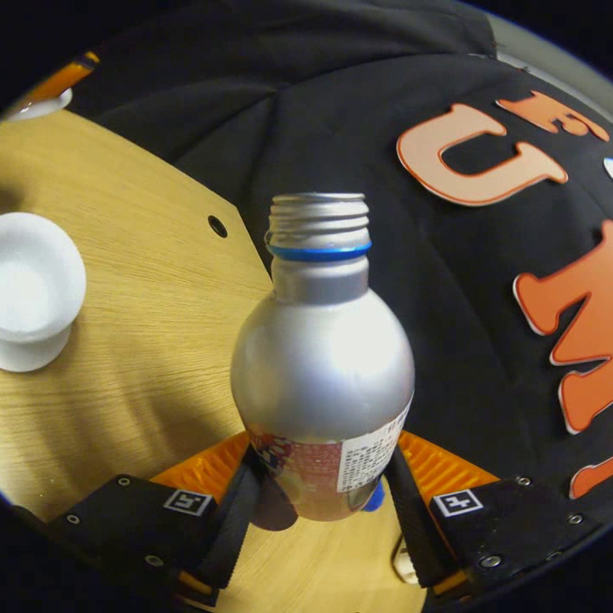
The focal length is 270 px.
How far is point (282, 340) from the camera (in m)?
0.08
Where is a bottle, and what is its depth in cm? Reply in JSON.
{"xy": [322, 369], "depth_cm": 7.3}
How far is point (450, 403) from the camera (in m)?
0.39
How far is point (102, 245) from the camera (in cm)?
21.4
